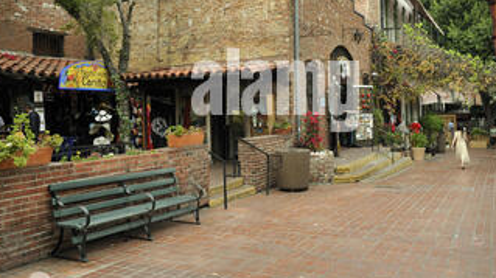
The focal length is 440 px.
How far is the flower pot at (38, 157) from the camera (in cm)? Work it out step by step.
Opposite edges: (26, 166), (52, 148)
Actual size ≈ 36.7 cm
Size in the image = √((52 - 26)² + (166 - 148)²) = 32 px
Distance = focal length · actual size / size in the image = 440 · 36.7 / 32 = 504.6 cm
